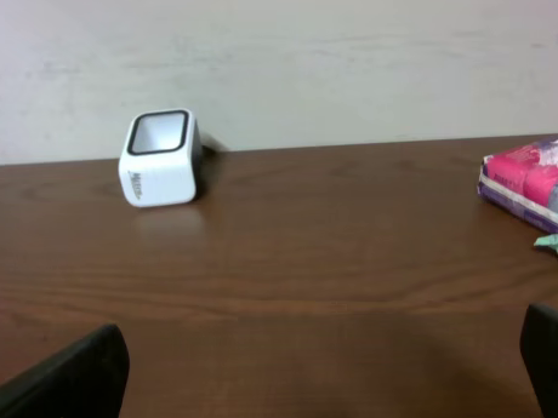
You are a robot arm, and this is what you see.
Let me know the depth of point (279, 280). (Unit: inches) Just the number.
Answer: 14.2
Could you tell me how far apart point (39, 280) and point (279, 280) really are? (Unit: inches) Just the number.
Answer: 9.4
How much further away from here is point (331, 305) than point (359, 402)? (Unit: inches) Just the number.
Answer: 3.0
Which one is more distant from the lens: point (443, 229) or point (168, 176)?
Answer: point (168, 176)
Distance, point (443, 229) to point (365, 256)? (Unit: inches) Just the number.
Answer: 3.6
Depth reading at point (39, 280)? (Unit: inches) Just the number.
Answer: 15.8
